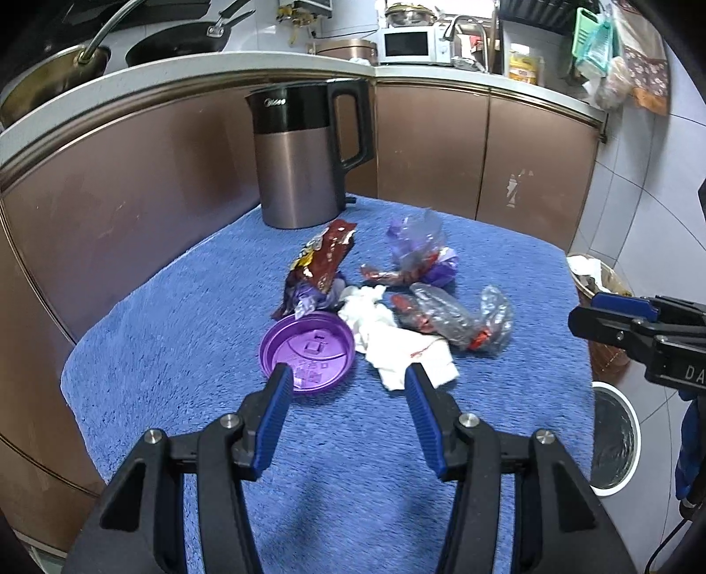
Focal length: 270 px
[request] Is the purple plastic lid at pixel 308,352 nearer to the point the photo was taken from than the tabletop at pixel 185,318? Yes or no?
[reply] yes
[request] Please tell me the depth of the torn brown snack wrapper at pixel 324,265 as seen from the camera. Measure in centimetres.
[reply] 22.6 cm
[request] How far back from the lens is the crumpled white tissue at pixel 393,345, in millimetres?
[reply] 217 mm
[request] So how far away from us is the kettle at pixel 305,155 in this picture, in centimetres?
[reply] 35.5 cm
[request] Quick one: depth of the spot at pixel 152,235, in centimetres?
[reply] 33.5 cm
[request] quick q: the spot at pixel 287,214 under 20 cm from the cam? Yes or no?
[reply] no
